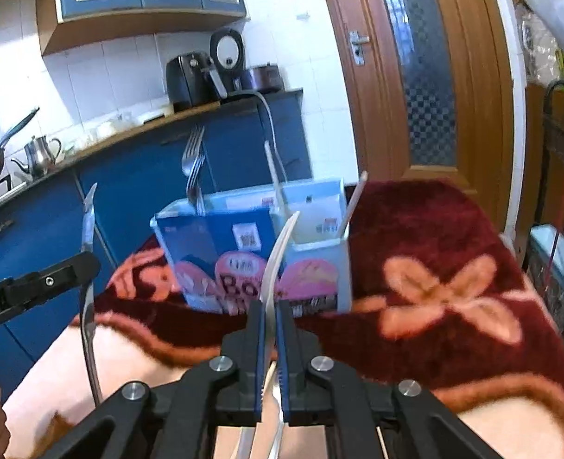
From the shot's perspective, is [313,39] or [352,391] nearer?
[352,391]

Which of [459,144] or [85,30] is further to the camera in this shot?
[459,144]

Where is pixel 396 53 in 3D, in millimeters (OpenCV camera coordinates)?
(559, -840, 1092)

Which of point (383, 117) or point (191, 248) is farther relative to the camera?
point (383, 117)

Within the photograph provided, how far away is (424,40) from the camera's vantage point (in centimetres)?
99.0

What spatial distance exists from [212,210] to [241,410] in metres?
0.262

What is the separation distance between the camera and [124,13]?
0.752 metres

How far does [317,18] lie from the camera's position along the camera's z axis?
1.187 metres

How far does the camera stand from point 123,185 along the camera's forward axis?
2.366 ft

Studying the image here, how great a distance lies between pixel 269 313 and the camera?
4.61 inches

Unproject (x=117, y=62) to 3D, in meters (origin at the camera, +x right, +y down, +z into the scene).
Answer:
(-0.783, -0.820, 1.039)

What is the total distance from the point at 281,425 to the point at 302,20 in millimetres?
1654

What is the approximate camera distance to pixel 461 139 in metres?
1.145

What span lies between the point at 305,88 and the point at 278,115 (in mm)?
286

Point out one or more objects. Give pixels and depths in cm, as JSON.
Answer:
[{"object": "pale plastic fork", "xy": [279, 258], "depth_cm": 13.2}, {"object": "dark red flowered blanket", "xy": [443, 295], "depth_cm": 26.4}]

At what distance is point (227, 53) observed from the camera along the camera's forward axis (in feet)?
4.507

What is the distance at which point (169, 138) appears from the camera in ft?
2.741

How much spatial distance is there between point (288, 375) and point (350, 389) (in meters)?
0.019
